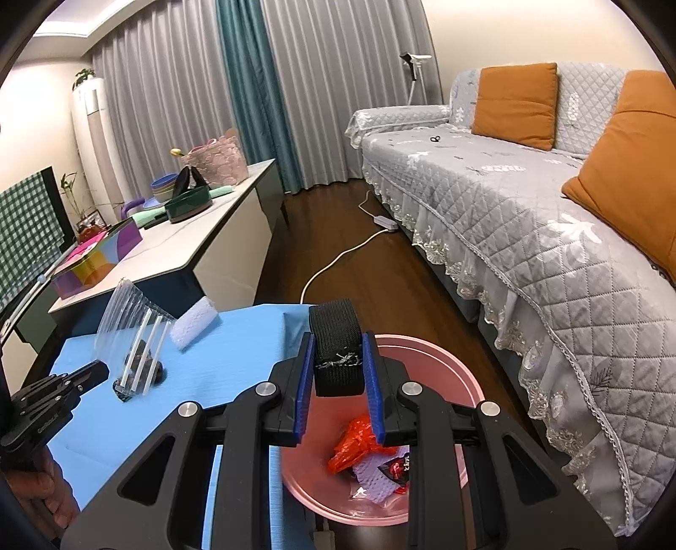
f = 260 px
**Can you measure the black strap at [338, 351] to the spot at [543, 359]? I need it in m. Number only.**
0.375

**Compare the depth of the black strap at [338, 351] and the pink bin at [465, 381]. Which is farther?**
pink bin

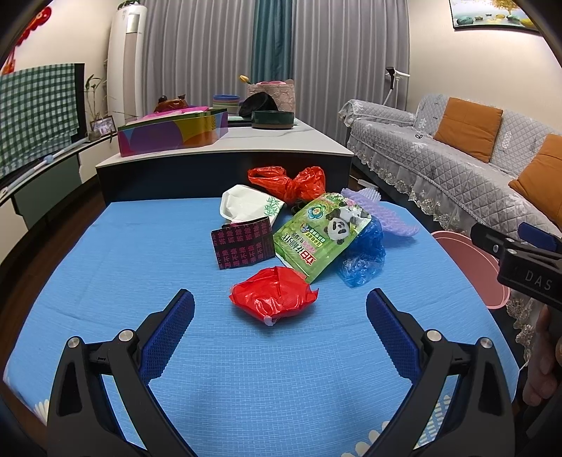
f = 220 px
**Can you measure the dark patterned packet at [242, 243] to the white counter at [225, 148]? I need it in m. Number only.**
0.223

**Compare the depth of the white counter at [225, 148] and the blue plastic bag at [364, 260]. Which is farther?**
white counter

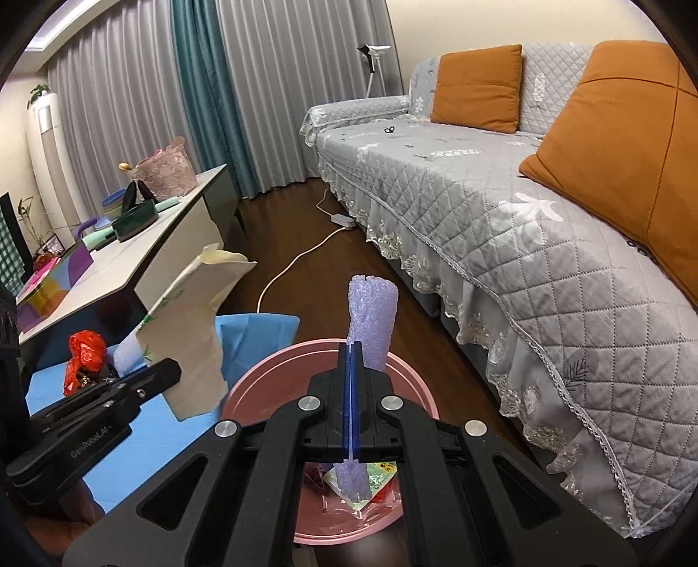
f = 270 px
**Can you measure the spot at [536, 286] to the spot at [200, 131]? I need it in m. Number only.**
2.197

**Compare the depth of the spot at [346, 147] and the spot at [535, 217]. Which is farther?**
spot at [346, 147]

